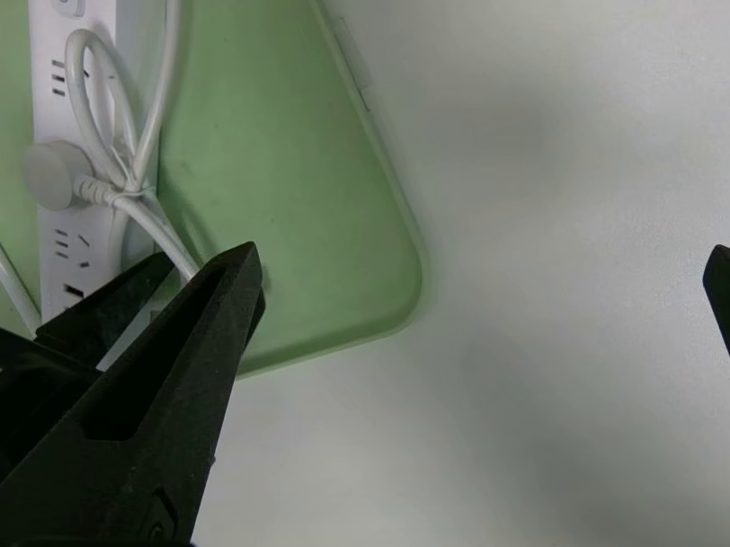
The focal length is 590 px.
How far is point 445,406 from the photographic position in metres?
0.296

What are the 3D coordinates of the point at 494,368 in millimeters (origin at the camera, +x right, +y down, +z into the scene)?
(63, 47, 278)

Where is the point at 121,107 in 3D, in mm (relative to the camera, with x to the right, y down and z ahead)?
(-111, -77, 285)

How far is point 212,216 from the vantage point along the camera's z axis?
0.315m

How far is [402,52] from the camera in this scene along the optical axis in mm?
252

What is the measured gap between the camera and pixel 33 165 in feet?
0.986

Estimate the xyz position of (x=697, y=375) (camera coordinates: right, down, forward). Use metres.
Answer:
(0.145, 0.045, 0.239)

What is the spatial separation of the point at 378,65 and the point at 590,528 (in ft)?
0.815

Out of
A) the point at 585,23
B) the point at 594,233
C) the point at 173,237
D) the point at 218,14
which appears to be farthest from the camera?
the point at 173,237

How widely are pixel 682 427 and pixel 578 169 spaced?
127 millimetres

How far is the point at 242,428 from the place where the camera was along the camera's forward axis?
0.358 m

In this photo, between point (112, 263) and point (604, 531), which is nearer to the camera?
point (604, 531)

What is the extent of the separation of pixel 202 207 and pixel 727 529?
305 mm

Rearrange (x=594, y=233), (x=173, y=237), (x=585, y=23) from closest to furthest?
1. (x=585, y=23)
2. (x=594, y=233)
3. (x=173, y=237)

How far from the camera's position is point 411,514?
1.075 feet

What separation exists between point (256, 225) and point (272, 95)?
0.214 ft

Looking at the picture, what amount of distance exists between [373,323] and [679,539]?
18.5 cm

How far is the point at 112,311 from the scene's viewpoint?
0.300 m

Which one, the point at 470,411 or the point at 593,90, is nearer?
the point at 593,90

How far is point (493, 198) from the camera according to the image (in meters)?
0.254

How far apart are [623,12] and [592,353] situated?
0.142m

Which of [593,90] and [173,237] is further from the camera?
[173,237]

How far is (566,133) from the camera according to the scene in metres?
0.233
